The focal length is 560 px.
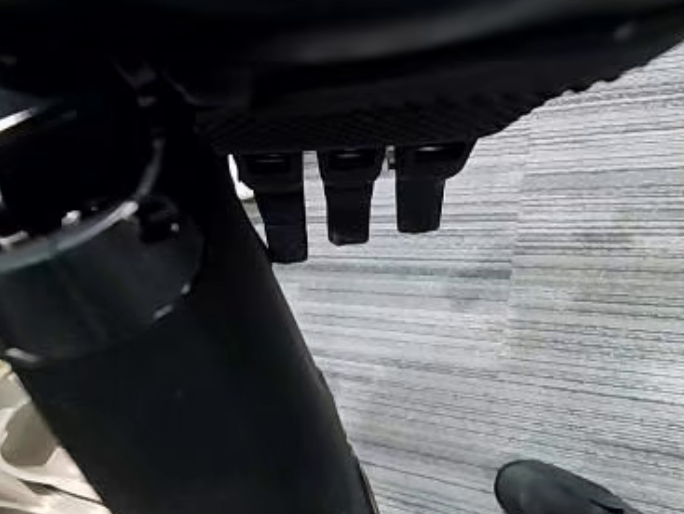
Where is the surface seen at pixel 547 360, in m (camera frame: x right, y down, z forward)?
(0.215, 0.110, 0.620)

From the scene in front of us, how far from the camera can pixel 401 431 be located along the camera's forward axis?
0.65 meters

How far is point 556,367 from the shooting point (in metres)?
0.61

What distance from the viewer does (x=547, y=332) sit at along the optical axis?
0.63 meters

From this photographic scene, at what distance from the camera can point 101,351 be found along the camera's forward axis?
6.1cm

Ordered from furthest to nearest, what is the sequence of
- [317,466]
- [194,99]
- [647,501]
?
[647,501] > [317,466] > [194,99]

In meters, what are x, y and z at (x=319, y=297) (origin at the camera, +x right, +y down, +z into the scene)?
(-0.032, 0.052, 0.737)

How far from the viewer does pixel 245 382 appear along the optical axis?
0.07 meters

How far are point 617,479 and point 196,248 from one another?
616 mm

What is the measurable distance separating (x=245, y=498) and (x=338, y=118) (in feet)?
0.17

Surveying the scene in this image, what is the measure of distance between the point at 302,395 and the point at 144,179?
38 mm

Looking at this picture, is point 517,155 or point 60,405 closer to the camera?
point 60,405

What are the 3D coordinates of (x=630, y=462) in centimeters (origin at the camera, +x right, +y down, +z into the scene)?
(27.6, 19.9, 56.6)

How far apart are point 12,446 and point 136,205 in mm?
419

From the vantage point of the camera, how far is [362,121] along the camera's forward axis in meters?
0.07

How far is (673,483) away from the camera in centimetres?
55.1

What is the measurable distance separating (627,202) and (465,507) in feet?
1.21

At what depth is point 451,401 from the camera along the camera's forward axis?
0.64 m

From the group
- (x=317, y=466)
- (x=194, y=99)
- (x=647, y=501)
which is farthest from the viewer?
(x=647, y=501)

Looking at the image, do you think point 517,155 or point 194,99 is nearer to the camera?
point 194,99

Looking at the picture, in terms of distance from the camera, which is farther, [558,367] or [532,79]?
[558,367]

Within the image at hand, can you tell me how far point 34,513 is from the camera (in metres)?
0.39

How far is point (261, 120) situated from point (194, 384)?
0.105ft
